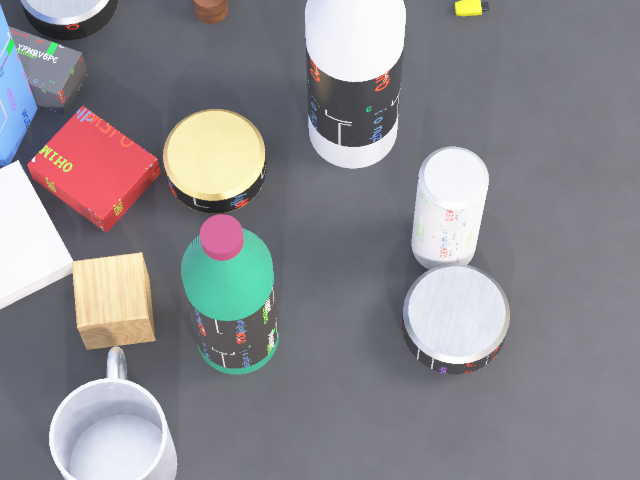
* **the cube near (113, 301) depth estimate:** 1.26 metres.
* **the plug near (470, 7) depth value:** 1.42 metres.
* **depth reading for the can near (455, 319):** 1.27 metres.
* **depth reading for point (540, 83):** 1.40 metres.
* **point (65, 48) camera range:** 1.37 metres.
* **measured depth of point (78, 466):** 1.26 metres.
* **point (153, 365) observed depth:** 1.30 metres.
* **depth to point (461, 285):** 1.28 metres.
